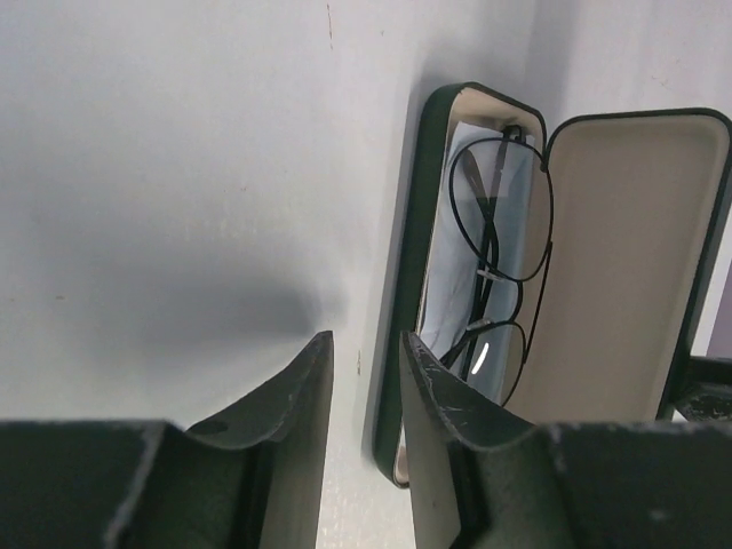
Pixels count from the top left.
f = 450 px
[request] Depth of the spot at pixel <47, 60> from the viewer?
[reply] It's about 3.6 inches away.
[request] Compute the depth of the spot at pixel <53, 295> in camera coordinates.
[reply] It's roughly 3.9 inches from the lens.
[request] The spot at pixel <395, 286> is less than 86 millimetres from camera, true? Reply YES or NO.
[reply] NO
